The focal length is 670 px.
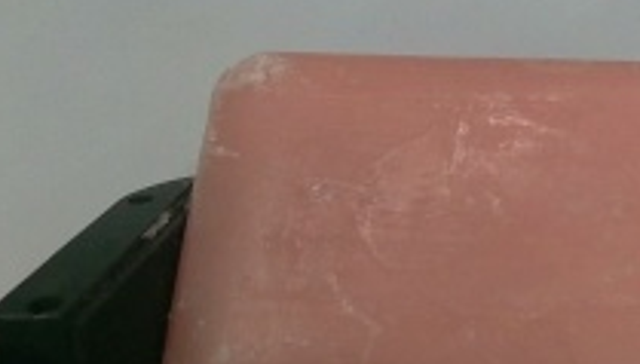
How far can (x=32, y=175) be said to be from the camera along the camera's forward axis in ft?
0.462

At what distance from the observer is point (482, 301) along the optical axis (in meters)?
0.070

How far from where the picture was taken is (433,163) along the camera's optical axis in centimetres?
7.8

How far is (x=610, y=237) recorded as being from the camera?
0.071 meters

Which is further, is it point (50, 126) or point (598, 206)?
point (50, 126)

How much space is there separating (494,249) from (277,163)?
0.027 meters

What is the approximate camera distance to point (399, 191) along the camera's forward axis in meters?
0.077

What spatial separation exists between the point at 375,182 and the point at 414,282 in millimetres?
13

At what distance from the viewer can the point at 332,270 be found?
7.4cm

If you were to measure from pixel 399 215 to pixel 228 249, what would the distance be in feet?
0.064

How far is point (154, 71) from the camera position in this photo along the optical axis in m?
0.151

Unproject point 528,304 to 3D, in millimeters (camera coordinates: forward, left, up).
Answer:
(69, -22, -13)

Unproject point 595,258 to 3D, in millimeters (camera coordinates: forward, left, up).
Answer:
(71, -31, -9)

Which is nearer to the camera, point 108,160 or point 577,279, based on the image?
point 577,279

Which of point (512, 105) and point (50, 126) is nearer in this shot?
point (512, 105)

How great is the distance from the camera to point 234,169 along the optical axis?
3.18 inches

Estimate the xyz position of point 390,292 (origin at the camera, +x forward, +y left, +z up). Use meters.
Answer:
(0.072, -0.008, -0.012)

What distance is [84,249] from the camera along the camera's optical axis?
0.256ft

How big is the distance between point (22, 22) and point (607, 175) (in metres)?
0.136
